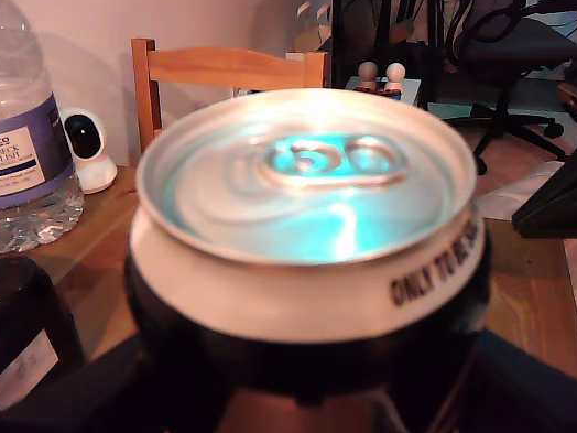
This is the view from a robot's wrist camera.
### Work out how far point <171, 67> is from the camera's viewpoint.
81.9 cm

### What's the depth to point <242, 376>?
6.7 cm

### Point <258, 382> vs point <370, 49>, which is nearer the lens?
point <258, 382>

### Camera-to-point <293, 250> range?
6.7 cm

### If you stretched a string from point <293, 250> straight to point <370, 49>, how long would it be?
283.8 cm

